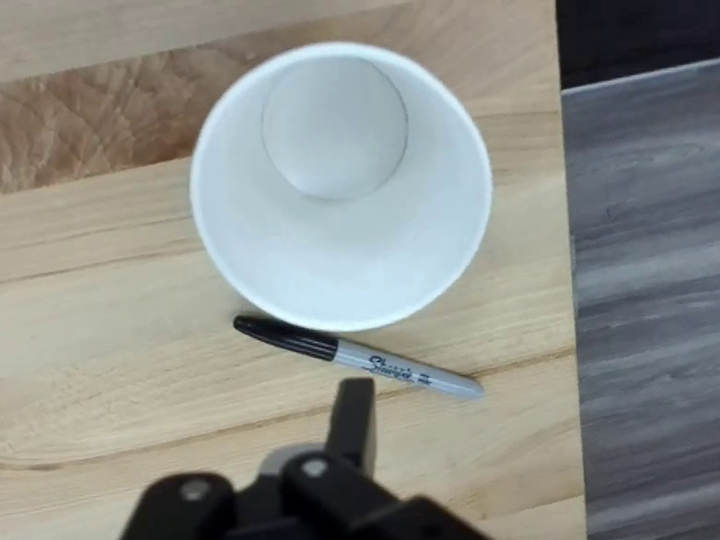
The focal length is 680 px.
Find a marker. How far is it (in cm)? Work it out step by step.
Pixel: (340, 351)
Edge pixels: (234, 321), (483, 392)
Apparent size = √((483 − 234)² + (392 − 321)²) = 259 px
Real size ≈ 13.6 cm
Depth = focal length × real size ÷ apparent size = 680 × 13.6 ÷ 259 = 35.7 cm
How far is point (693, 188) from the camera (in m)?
1.306
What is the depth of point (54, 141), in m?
0.279
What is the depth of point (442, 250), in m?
0.230
